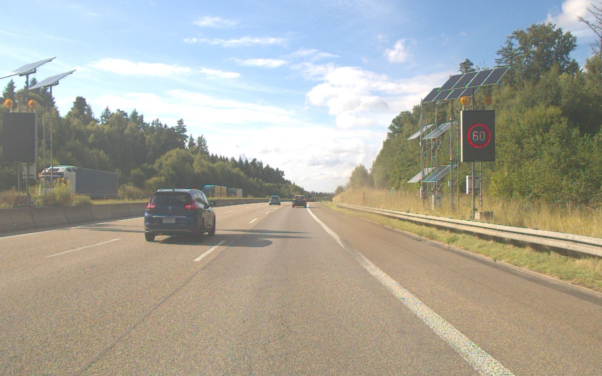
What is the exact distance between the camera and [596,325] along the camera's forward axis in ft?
23.1

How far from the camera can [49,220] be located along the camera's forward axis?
25.2 m

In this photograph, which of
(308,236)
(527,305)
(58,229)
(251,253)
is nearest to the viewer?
(527,305)

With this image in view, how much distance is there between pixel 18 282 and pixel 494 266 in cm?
1007

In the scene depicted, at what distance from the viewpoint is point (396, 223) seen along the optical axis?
28788 millimetres

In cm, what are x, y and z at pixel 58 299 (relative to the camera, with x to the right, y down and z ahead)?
(-347, 153, 812)

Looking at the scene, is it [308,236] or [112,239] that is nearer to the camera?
[112,239]

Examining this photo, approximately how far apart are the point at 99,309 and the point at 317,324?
294 centimetres

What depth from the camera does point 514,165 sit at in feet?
138

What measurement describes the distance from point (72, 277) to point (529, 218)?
57.5 ft

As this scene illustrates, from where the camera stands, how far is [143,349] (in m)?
5.64

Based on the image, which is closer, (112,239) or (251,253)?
(251,253)

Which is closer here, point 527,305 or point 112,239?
point 527,305

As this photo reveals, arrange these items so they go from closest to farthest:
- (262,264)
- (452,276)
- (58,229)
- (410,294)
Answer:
(410,294) → (452,276) → (262,264) → (58,229)

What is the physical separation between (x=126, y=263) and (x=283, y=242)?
274 inches

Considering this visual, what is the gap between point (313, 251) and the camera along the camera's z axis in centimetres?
1577

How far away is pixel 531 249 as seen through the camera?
1418 centimetres

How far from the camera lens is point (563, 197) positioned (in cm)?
3211

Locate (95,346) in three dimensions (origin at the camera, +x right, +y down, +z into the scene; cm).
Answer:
(-207, 153, 573)

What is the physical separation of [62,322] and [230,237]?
1408 cm

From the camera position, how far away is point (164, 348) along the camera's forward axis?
576cm

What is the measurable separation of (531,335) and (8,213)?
20.4 m

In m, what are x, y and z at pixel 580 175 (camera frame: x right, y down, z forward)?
(16.12, -0.67, 32.98)
